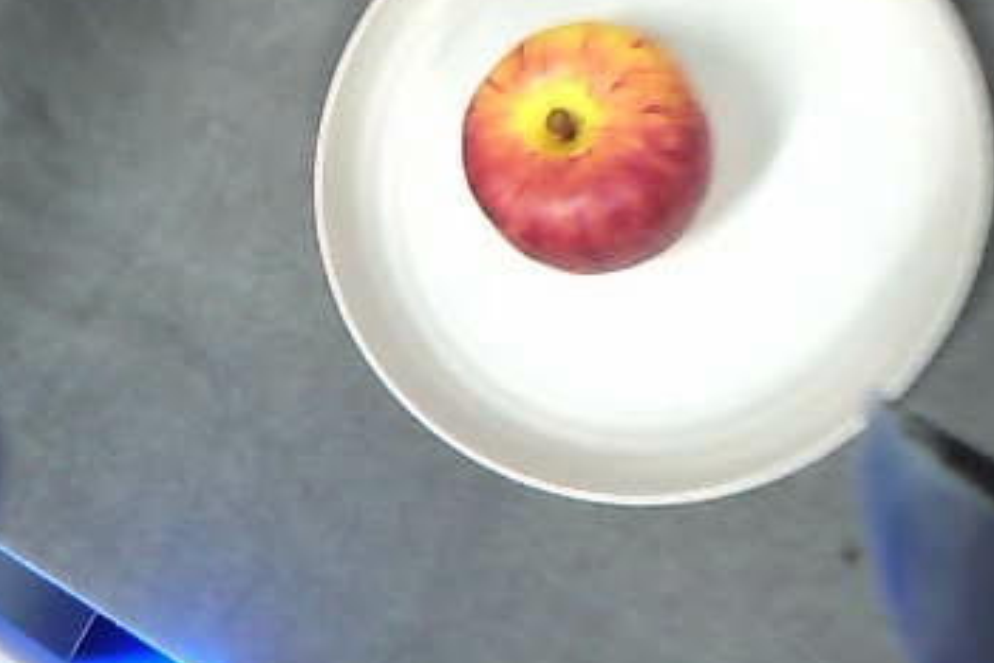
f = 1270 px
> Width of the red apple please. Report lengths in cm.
~7.0 cm
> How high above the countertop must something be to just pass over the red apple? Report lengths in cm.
~6.3 cm
